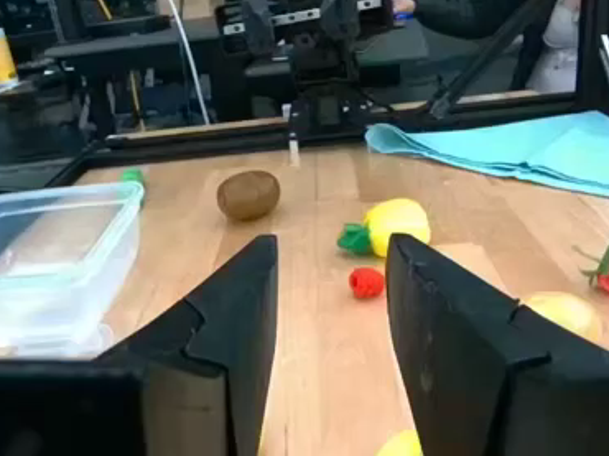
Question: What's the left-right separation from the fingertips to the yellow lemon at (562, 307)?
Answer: Roughly 15.1 cm right for the yellow lemon at (562, 307).

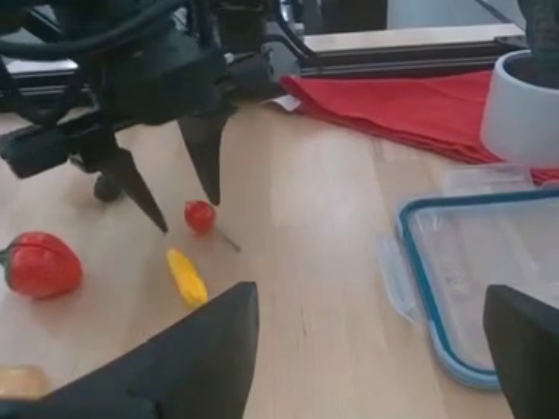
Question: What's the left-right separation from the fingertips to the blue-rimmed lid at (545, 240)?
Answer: Roughly 15.5 cm right for the blue-rimmed lid at (545, 240).

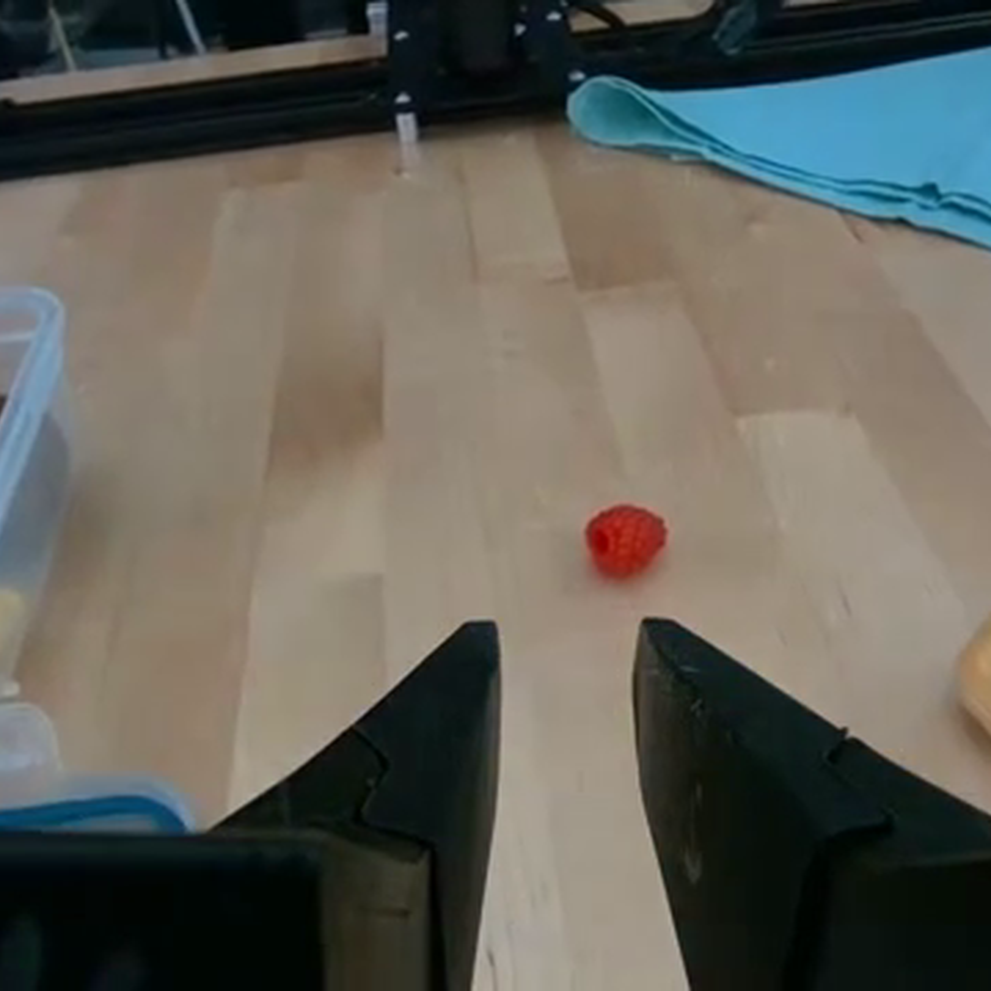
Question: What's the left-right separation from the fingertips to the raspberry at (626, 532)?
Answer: Roughly 3.4 cm right for the raspberry at (626, 532).

